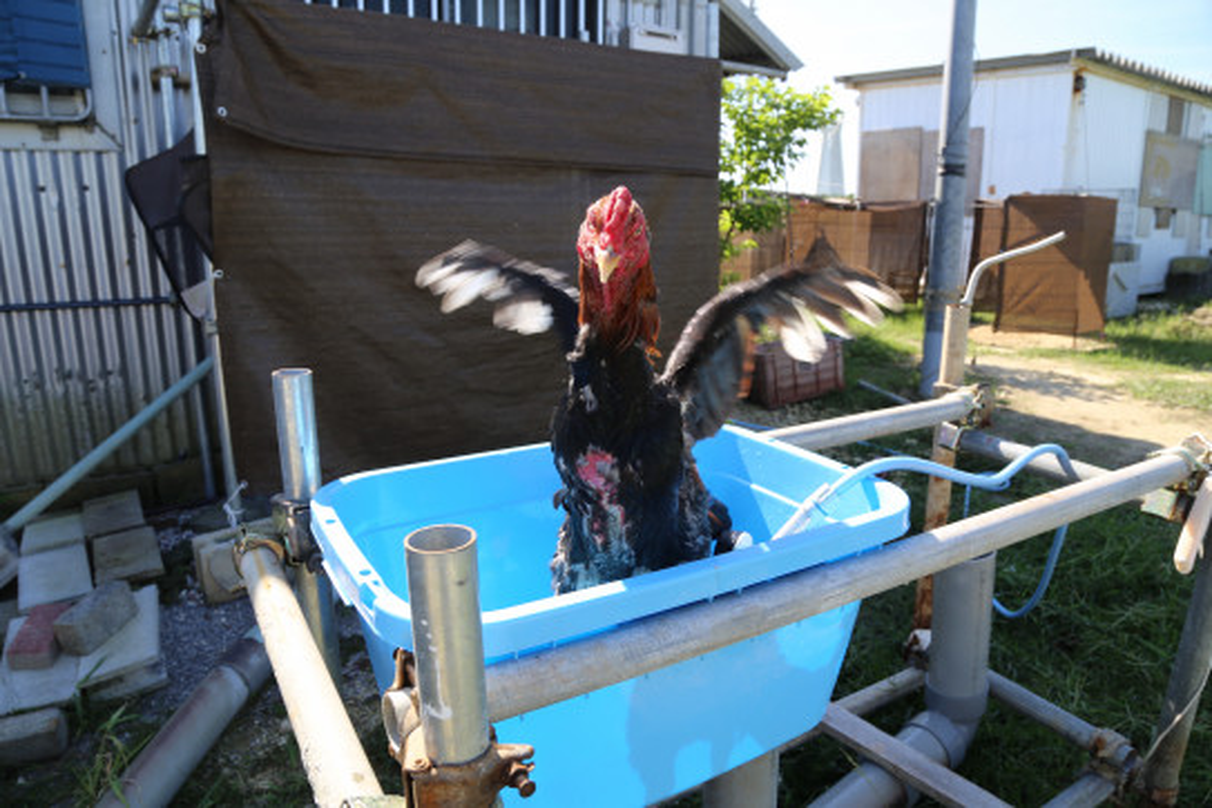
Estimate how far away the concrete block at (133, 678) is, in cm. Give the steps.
Edges: (89, 699), (166, 668)
Real size ≈ 35.2 cm
Apparent size = sqrt((166 - 89)^2 + (699 - 668)^2) = 83 px
Focal length ≈ 780 px
Distance from the camera = focal length * real size / apparent size = 780 * 35.2 / 83 = 330.8 cm
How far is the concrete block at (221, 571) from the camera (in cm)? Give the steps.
Edges: (212, 531), (222, 603)
Real size ≈ 37.0 cm
Apparent size = sqrt((222 - 212)^2 + (603 - 531)^2) = 73 px
Distance from the camera = focal length * real size / apparent size = 780 * 37.0 / 73 = 395.3 cm
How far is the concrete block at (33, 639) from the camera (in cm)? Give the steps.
Edges: (38, 606), (38, 670)
Real size ≈ 26.7 cm
Apparent size = 670 - 606 = 64 px
Distance from the camera = focal length * real size / apparent size = 780 * 26.7 / 64 = 325.4 cm
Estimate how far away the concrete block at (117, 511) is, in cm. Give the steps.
Edges: (81, 521), (142, 506)
Real size ≈ 37.6 cm
Apparent size = sqrt((142 - 81)^2 + (521 - 506)^2) = 63 px
Distance from the camera = focal length * real size / apparent size = 780 * 37.6 / 63 = 465.5 cm
